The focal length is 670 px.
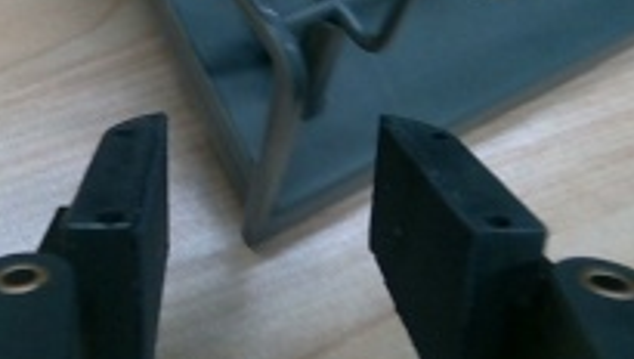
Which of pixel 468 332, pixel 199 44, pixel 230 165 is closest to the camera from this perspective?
pixel 468 332

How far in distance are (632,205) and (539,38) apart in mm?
42

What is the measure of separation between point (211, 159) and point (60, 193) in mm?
33

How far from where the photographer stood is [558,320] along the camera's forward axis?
0.236 ft

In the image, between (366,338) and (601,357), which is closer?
(601,357)

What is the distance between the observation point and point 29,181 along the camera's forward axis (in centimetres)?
13.3

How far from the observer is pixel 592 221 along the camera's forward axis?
15.9 cm

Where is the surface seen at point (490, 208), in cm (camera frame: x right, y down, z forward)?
(1.9, 0.3, 7.9)

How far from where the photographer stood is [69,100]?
0.471 ft

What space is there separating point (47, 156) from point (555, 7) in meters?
0.12

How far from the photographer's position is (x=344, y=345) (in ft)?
0.44

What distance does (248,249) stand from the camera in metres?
0.14

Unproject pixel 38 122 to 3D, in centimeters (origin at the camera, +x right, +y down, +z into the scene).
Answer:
(-6.1, -1.2, 13.9)

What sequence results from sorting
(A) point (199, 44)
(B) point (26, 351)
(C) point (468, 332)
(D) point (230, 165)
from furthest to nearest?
(D) point (230, 165) > (A) point (199, 44) > (C) point (468, 332) > (B) point (26, 351)

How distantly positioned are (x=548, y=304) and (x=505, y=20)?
102 millimetres

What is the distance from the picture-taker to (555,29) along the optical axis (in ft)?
0.54

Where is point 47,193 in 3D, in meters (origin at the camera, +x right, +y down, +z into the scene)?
(-0.056, 0.003, 0.133)

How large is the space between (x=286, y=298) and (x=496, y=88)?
0.06m

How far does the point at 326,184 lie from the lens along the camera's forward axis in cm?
12.2

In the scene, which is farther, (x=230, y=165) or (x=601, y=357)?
(x=230, y=165)

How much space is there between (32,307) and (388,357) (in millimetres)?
88

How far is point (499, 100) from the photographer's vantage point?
0.495 feet
